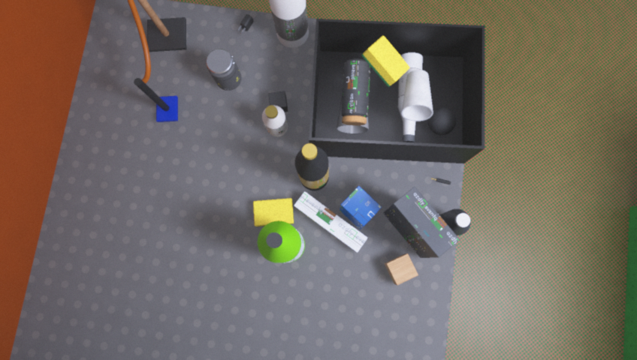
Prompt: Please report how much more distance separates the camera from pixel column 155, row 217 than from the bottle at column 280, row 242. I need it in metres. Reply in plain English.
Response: Pixel column 155, row 217 is farther from the camera than the bottle at column 280, row 242 by 0.33 metres.

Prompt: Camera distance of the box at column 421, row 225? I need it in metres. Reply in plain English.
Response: The distance between the camera and the box at column 421, row 225 comes out to 1.02 metres.

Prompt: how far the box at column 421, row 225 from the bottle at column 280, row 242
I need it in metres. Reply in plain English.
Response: The distance from the box at column 421, row 225 to the bottle at column 280, row 242 is 0.31 metres.

